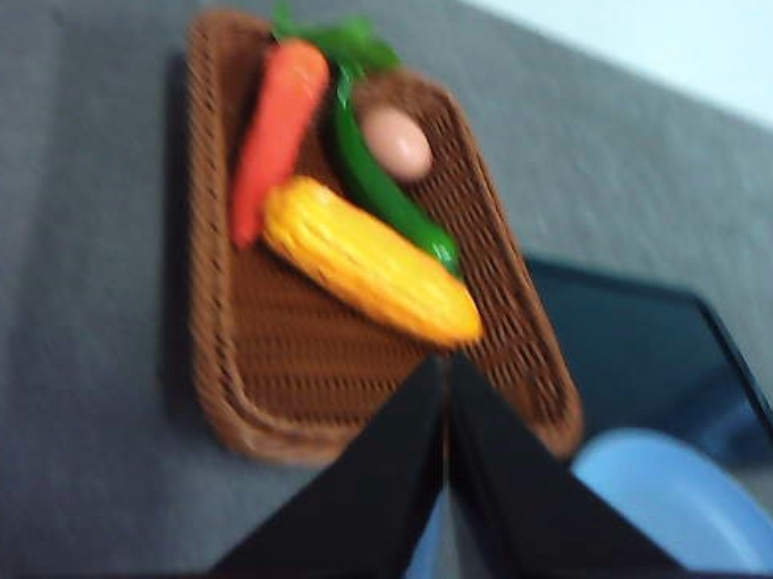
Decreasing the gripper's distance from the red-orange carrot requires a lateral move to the left.
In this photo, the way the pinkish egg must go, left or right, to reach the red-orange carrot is left.
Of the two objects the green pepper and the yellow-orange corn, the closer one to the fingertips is the yellow-orange corn.
